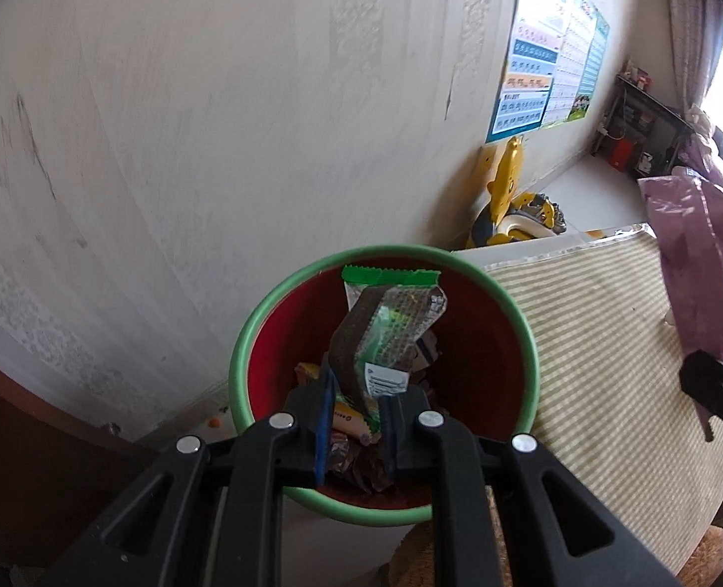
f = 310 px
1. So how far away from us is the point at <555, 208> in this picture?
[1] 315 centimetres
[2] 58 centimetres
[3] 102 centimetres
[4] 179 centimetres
3
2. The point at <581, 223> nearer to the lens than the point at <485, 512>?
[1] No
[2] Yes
1
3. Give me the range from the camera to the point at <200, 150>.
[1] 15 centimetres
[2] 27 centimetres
2
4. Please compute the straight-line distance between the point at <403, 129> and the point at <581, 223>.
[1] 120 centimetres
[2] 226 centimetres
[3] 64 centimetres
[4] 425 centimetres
1
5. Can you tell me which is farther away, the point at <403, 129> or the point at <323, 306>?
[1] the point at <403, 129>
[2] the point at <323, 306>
1
